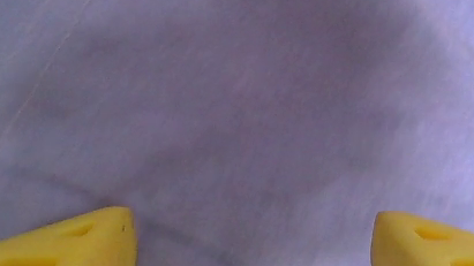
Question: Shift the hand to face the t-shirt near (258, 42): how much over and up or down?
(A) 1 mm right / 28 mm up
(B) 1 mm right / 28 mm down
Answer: A

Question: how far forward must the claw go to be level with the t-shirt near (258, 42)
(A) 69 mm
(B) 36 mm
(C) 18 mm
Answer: B

